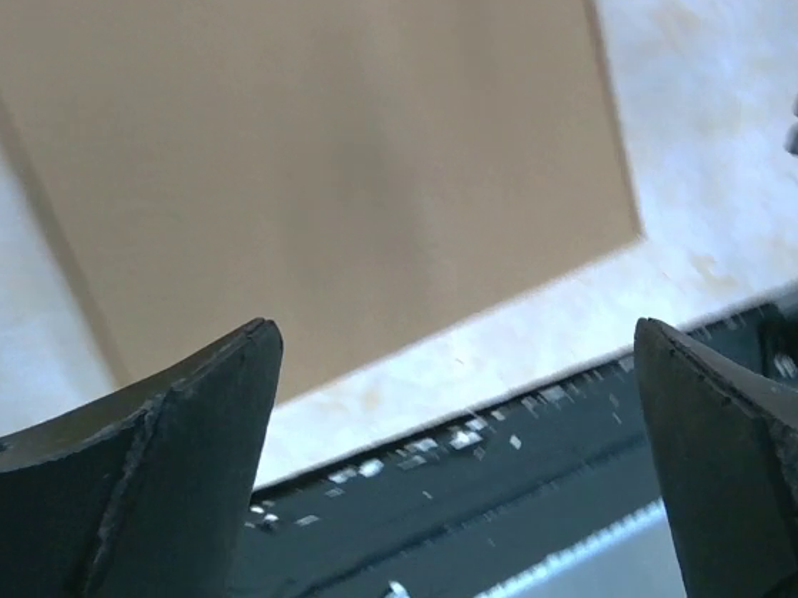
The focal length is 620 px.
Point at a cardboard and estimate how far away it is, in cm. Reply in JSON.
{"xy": [300, 112], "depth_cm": 25.8}
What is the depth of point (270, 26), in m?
0.256
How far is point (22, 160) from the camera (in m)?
0.265
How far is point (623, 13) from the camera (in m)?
0.383
